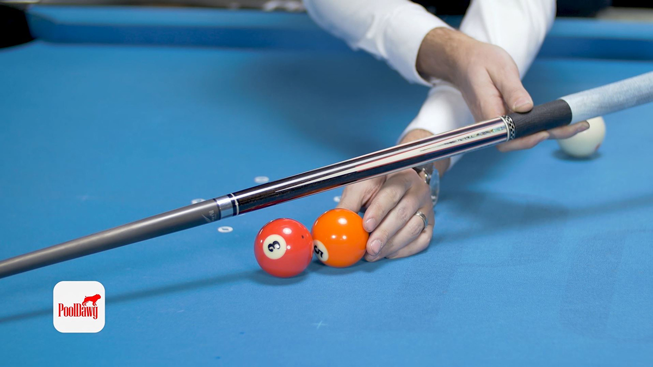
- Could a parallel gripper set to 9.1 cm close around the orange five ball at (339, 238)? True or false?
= True.
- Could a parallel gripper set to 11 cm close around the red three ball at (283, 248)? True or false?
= True.
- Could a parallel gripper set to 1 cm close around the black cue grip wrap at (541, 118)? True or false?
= False.
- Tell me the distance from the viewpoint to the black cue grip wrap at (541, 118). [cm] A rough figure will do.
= 109
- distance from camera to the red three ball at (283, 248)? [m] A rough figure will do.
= 1.01
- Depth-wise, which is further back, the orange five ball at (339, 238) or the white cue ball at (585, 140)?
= white cue ball
